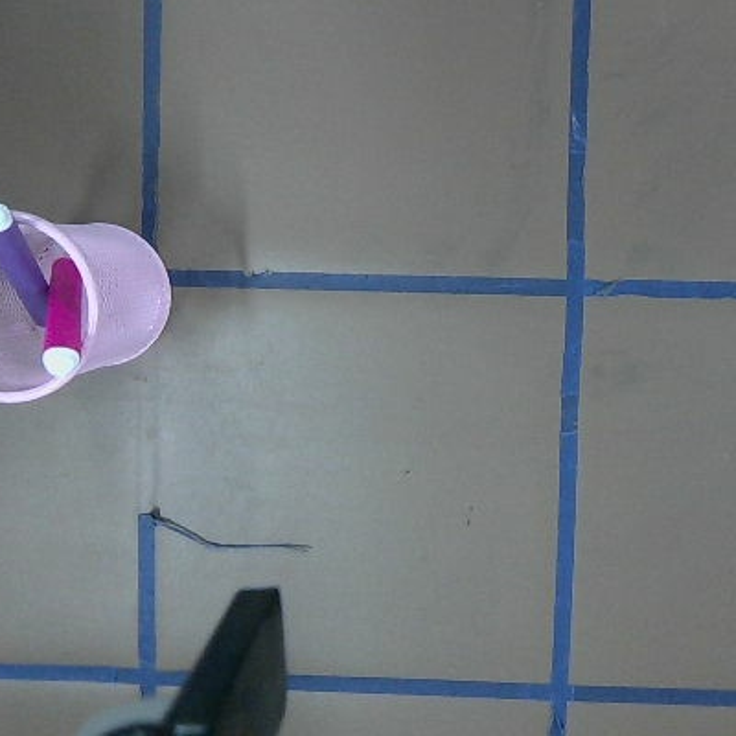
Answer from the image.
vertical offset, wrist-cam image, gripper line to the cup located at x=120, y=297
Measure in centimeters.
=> Up by 2.6 cm.
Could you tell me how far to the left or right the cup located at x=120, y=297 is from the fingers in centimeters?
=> Left by 19.0 cm.
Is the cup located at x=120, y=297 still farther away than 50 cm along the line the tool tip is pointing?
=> Nope.
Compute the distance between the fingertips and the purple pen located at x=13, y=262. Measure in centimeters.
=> Roughly 34.1 cm.
